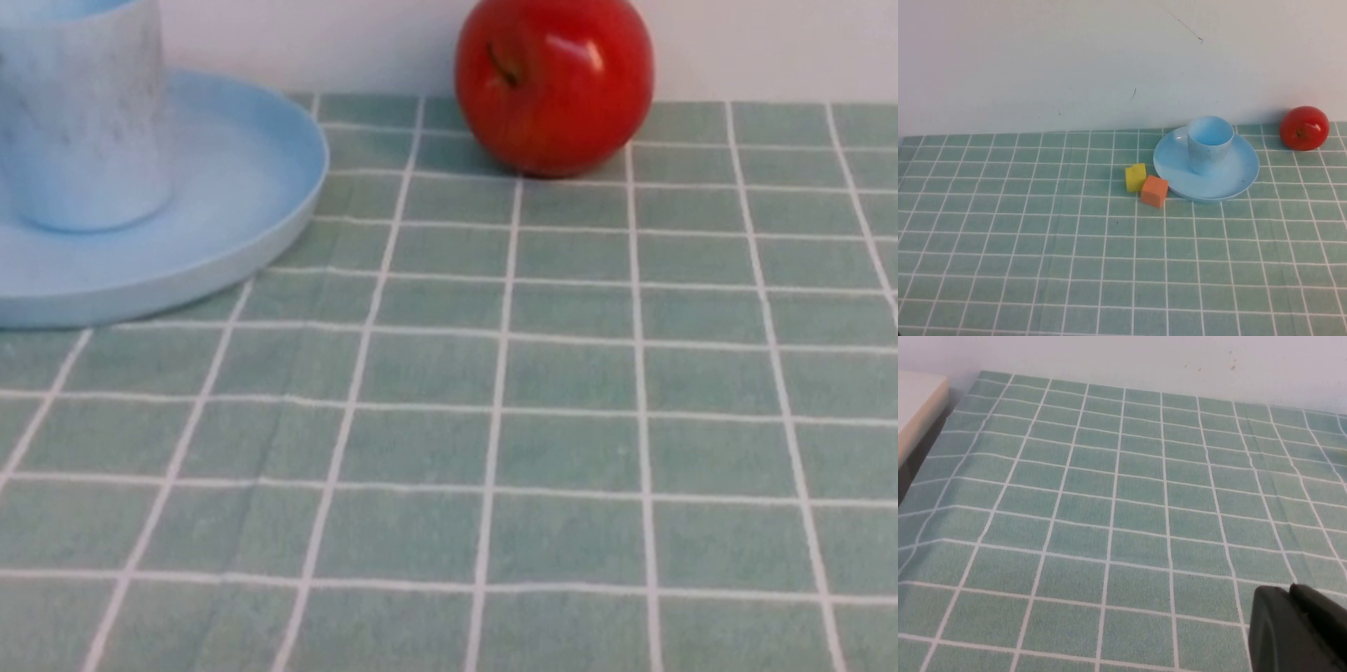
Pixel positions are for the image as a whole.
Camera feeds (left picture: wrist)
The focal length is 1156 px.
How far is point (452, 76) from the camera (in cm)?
51.1
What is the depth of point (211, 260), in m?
0.386
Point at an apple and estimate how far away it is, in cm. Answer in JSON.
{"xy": [553, 71], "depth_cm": 42.7}
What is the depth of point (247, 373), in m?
0.369
